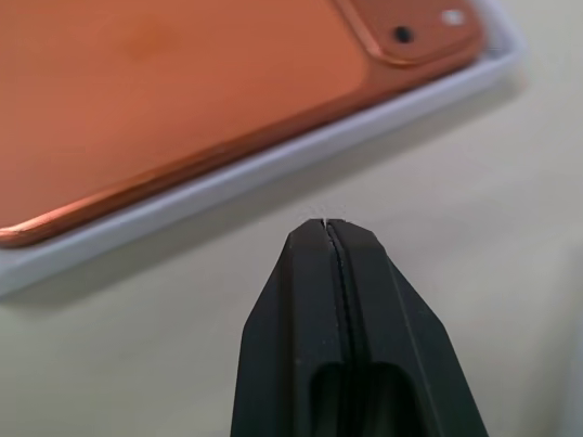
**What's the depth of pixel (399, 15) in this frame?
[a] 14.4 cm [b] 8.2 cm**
a

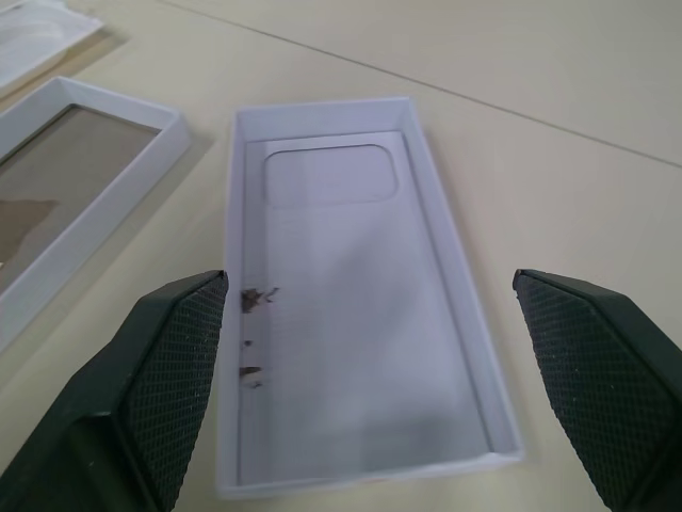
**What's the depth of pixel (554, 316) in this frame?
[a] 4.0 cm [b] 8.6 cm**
b

